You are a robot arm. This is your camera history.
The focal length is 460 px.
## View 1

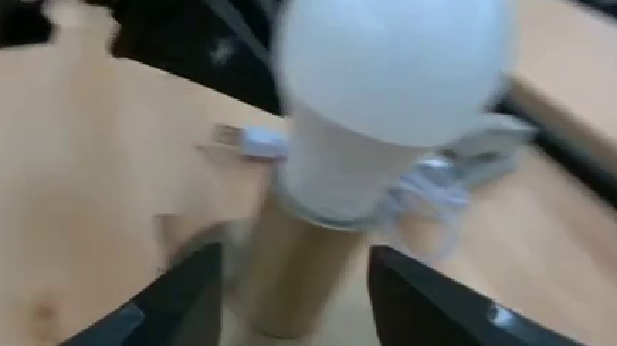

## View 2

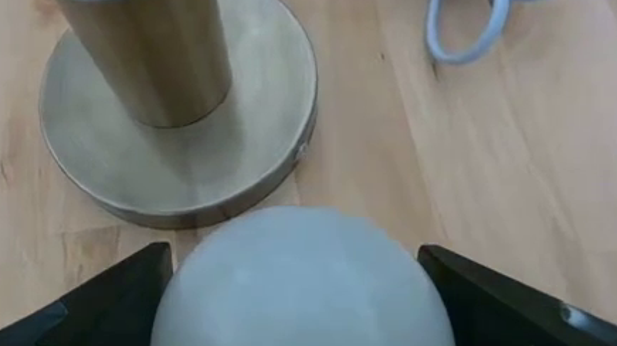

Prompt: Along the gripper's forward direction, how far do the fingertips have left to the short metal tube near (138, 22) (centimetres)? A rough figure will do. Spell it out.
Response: Two centimetres.

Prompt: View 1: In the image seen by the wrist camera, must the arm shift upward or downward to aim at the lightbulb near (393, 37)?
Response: Up.

